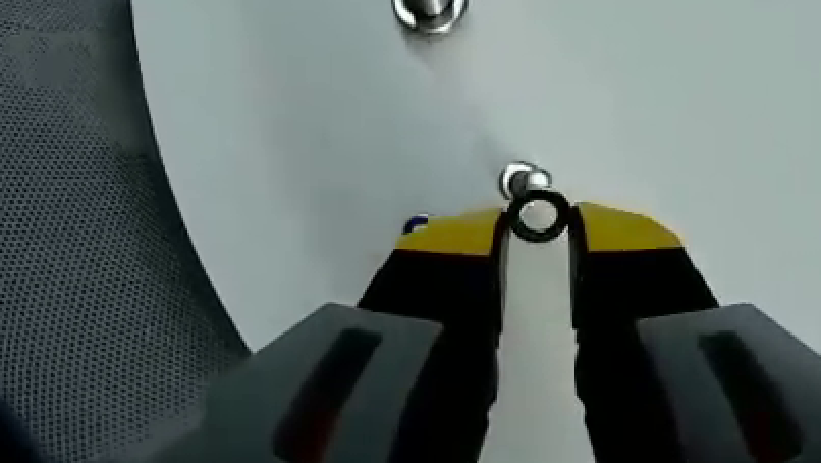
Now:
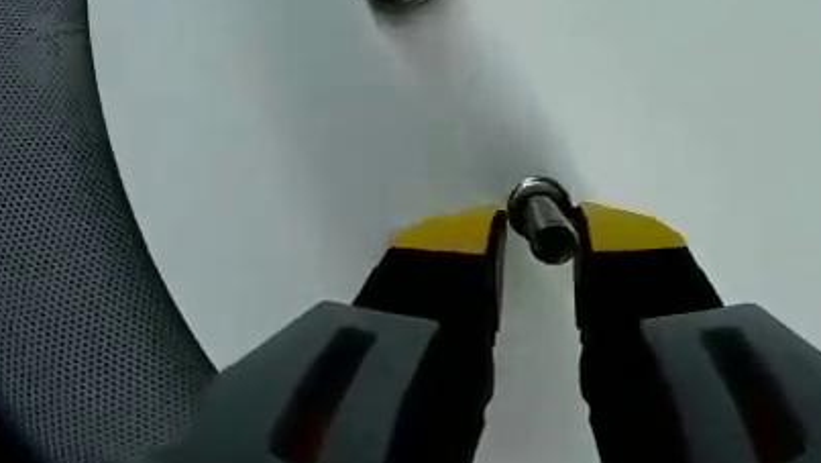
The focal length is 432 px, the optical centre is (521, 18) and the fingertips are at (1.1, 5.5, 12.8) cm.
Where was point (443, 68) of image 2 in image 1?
[459, 90]
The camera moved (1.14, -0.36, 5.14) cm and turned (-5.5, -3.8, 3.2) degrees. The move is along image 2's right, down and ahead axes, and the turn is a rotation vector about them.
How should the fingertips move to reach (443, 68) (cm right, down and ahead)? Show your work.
In image 1: (459, 90)
Lens distortion: small
Corrected for the turn = (459, 90) rotated by (5.5, 3.8, -3.2) degrees = (491, 50)
Shift in x = 491 - 443 = 48 px
Pixels from centre = 491 - 521 = -30 px
Depth = (focal length * move right - pixels from centre * move ahead) / shift = (432 * 1.14 - (-30) * 5.14) / 48 = (492.48 - (-154.2)) / 48 = 646.68 / 48 = 13.5 cm
Right of the camera = (x - centre x) * depth / focal length = (443 - 521) * 13.5 / 432 = -2.4 cm
Down from the camera = (y - centre y) * depth / focal length = (68 - 18) * 13.5 / 432 = 1.6 cm
From the fingertips = (right, down, depth) - fingertips = (-2.4, 1.6, 13.5) - (1.1, 5.5, 12.8) = (-3.5, -3.9, 0.7) cm
Between the fingers? no
